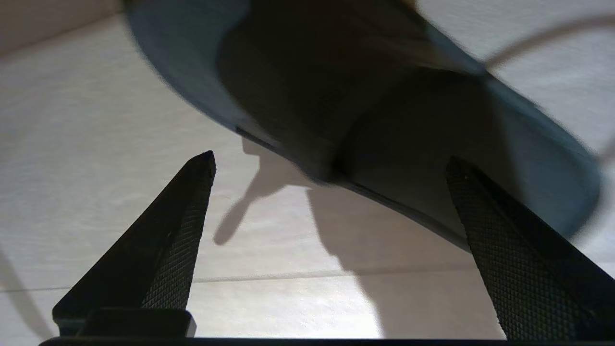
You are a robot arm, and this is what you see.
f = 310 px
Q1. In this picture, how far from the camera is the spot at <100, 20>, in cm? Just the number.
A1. 18.8

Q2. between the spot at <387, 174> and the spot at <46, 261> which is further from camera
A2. spot at <46, 261>

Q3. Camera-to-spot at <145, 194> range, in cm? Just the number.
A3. 22.3

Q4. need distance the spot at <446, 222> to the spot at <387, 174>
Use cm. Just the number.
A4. 4.5

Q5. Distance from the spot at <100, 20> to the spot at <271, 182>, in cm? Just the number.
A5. 14.4

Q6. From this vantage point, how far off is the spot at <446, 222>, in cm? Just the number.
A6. 17.6

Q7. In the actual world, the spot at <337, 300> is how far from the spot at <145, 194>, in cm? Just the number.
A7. 15.6

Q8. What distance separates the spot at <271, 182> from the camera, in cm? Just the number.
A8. 19.8

